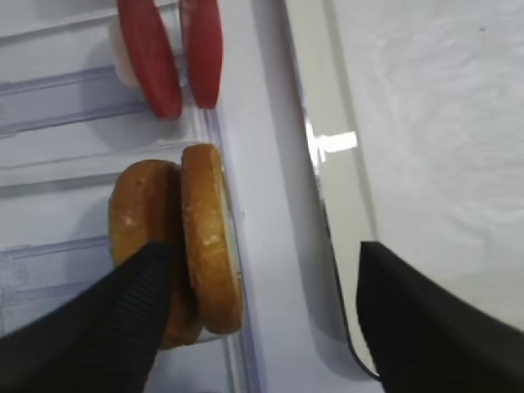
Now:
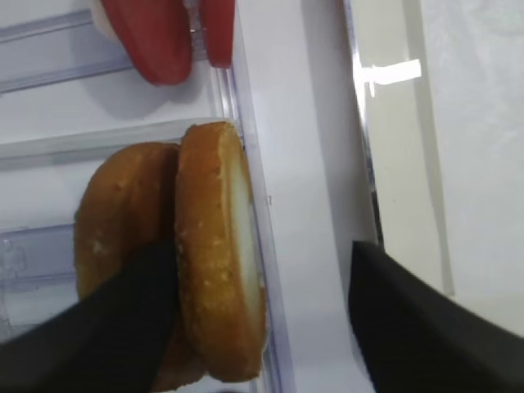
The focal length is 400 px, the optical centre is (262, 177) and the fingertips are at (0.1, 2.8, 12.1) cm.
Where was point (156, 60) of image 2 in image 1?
[163, 99]
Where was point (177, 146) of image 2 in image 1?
[174, 164]
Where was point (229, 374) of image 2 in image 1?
[220, 326]
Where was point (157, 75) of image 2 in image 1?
[161, 109]
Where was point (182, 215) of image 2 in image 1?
[188, 196]
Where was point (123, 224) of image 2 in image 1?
[145, 206]
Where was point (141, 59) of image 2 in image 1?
[151, 95]
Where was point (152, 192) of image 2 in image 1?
[161, 190]
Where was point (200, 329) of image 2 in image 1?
[201, 276]
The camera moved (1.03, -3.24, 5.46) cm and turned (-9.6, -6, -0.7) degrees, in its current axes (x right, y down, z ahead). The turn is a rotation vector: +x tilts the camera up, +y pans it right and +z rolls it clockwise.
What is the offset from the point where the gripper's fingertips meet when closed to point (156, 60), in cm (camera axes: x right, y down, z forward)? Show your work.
Same point in image 1: (163, 99)
Lens distortion: small
Without the rotation = (163, 99) rotated by (9.6, 6, 0.7) degrees = (204, 28)
Shift in x = 204 - 156 = 48 px
Pixels from centre = 204 - 262 = -58 px
Depth = (focal length * move right - pixels from centre * move ahead) / shift = (400 * 1.03 - (-58) * 5.46) / 48 = (412 - (-316.68)) / 48 = 728.68 / 48 = 15.2 cm
Right of the camera = (x - centre x) * depth / focal length = (156 - 262) * 15.2 / 400 = -4.0 cm
Down from the camera = (y - centre y) * depth / focal length = (60 - 177) * 15.2 / 400 = -4.4 cm
From the fingertips = (right, down, depth) - fingertips = (-4.0, -4.4, 15.2) - (0.1, 2.8, 12.1) = (-4.1, -7.2, 3.1) cm
Between the fingers? no
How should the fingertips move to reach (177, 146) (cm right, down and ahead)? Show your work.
Same point in image 1: (174, 164)
Lens distortion: small
Without the rotation = (174, 164) rotated by (9.6, 6, 0.7) degrees = (216, 96)
Shift in y = 96 - 146 = -50 px
Pixels from centre = 96 - 177 = -81 px
Depth = (focal length * move down - pixels from centre * move ahead) / shift = (400 * (-3.24) - (-81) * 5.46) / (-50) = (-1296 - (-442.26)) / (-50) = -853.74 / (-50) = 17.1 cm
Right of the camera = (x - centre x) * depth / focal length = (177 - 262) * 17.1 / 400 = -3.6 cm
Down from the camera = (y - centre y) * depth / focal length = (146 - 177) * 17.1 / 400 = -1.3 cm
From the fingertips = (right, down, depth) - fingertips = (-3.6, -1.3, 17.1) - (0.1, 2.8, 12.1) = (-3.7, -4.1, 5.0) cm
Between the fingers? no
